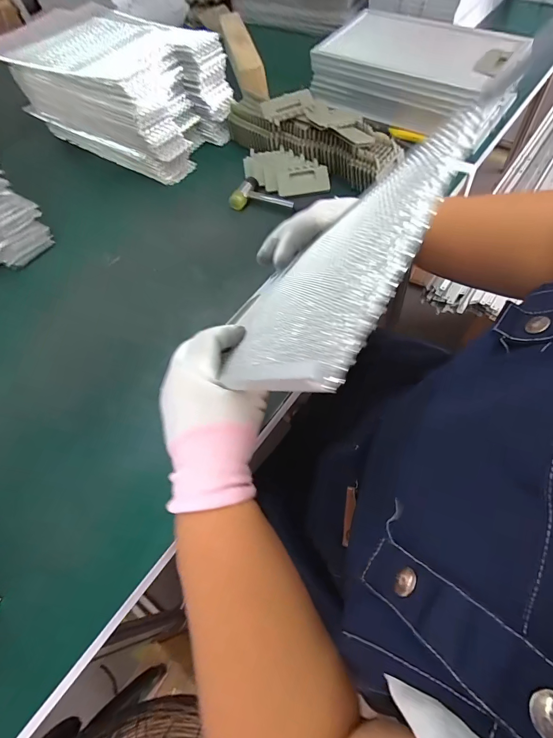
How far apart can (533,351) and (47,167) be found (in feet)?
2.788

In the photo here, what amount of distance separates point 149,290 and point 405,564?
52.0 cm

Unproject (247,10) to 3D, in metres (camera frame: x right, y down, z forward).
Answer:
(-0.059, -0.872, 0.911)

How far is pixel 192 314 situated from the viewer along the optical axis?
20.06 inches

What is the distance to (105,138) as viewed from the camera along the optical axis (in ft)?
2.169

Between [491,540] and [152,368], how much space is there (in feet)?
1.367

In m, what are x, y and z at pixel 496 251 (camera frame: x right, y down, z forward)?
(0.230, -0.120, 0.345)

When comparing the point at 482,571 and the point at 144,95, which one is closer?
the point at 482,571

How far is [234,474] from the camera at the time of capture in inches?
9.62

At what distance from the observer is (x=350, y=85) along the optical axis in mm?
651

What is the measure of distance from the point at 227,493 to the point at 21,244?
554 millimetres

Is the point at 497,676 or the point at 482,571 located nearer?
the point at 497,676

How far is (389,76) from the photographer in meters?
0.603

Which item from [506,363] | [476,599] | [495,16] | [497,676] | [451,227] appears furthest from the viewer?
[495,16]

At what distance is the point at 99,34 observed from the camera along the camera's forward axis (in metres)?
0.643

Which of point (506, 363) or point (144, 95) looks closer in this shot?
point (506, 363)

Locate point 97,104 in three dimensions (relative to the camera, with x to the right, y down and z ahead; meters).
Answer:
(-0.271, -0.409, 0.603)

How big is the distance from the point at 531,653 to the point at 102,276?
64.7cm

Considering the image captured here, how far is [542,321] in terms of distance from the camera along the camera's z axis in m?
0.207

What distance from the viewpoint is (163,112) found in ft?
1.943

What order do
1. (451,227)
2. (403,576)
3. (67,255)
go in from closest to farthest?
(403,576)
(451,227)
(67,255)

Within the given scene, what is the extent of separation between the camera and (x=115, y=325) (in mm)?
579
